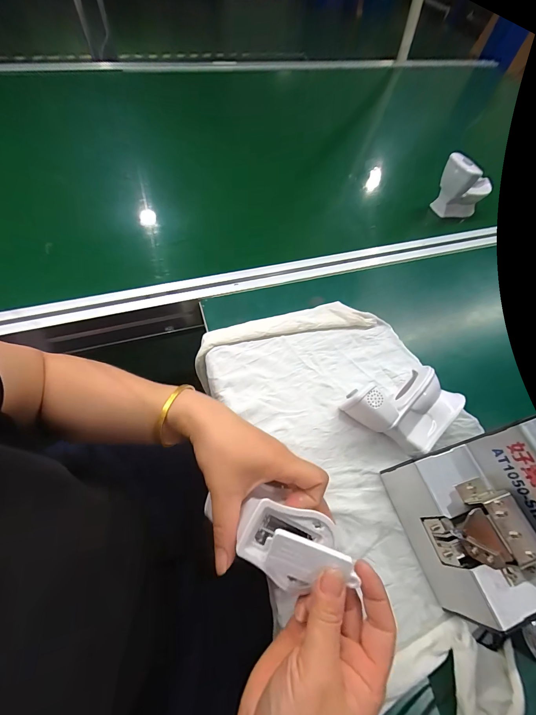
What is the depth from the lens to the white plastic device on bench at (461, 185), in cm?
56.7
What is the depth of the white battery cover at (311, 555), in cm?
22.4
